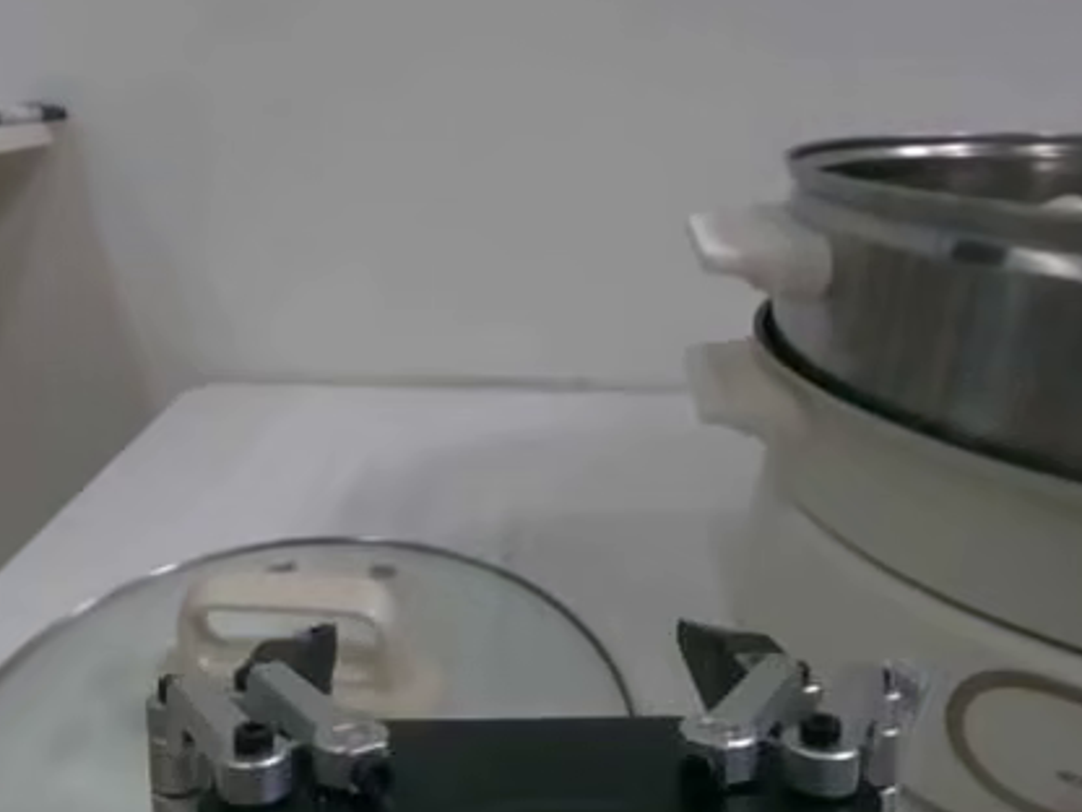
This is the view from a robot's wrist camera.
(1) From this photo, how wide is the white handle seen at [755, 245]?
Solution: Around 46 mm across.
(2) please estimate depth for the lid seen at [466, 644]
Solution: 402 mm or so.
